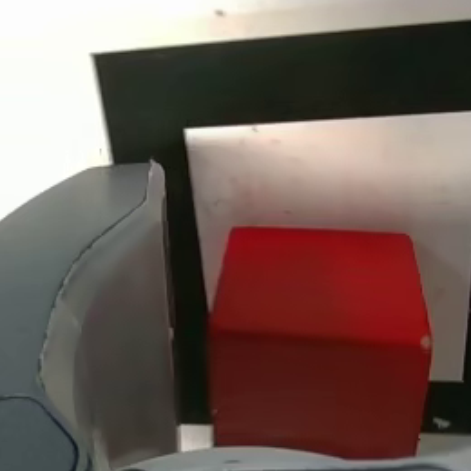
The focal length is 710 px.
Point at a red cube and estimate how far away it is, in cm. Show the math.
Position in the image: (317, 330)
Edges: (211, 337), (430, 348)
Size in pixels = √((430 − 211)² + (348 − 337)²) = 219 px
Physical size ≈ 3.9 cm
Depth = focal length × physical size / size in pixels = 710 × 3.9 / 219 = 12.6 cm
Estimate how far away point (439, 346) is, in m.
0.171
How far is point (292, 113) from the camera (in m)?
0.149
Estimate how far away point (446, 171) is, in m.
0.148
